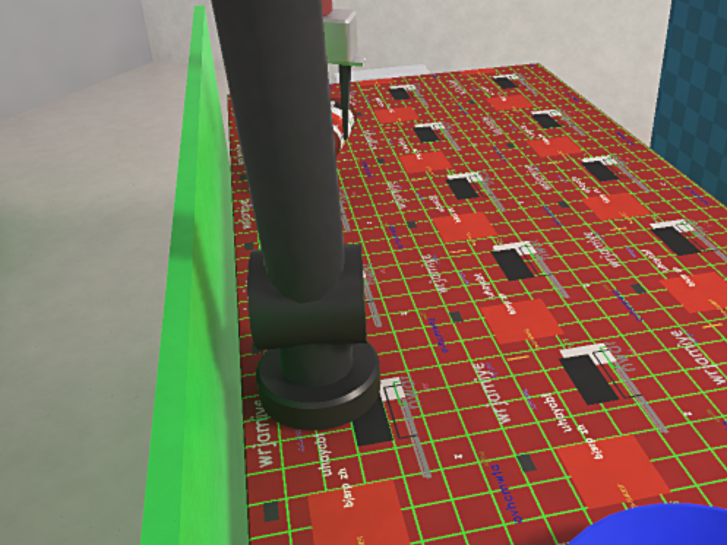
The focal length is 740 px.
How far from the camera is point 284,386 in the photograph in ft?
2.36

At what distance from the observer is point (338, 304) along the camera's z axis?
656mm

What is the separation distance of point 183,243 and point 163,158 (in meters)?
2.31

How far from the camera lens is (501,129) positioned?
132.2 cm

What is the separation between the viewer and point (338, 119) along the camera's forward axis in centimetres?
110.7

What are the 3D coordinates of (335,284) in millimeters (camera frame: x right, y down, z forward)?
(-24, 10, 657)

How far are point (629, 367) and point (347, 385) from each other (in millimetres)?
294

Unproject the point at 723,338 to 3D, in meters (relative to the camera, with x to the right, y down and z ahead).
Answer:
(0.389, 0.071, 0.794)

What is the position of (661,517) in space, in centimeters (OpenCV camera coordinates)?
(22.5, 18.6, 56.3)

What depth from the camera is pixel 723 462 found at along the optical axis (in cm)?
65.1

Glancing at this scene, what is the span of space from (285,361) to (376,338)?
5.76 inches

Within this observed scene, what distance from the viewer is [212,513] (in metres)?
0.55

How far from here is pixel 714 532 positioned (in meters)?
0.56

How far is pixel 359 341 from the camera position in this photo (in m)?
0.69

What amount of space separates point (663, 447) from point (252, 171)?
43.8cm

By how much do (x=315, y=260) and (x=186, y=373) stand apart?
0.15m

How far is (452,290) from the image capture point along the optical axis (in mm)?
901
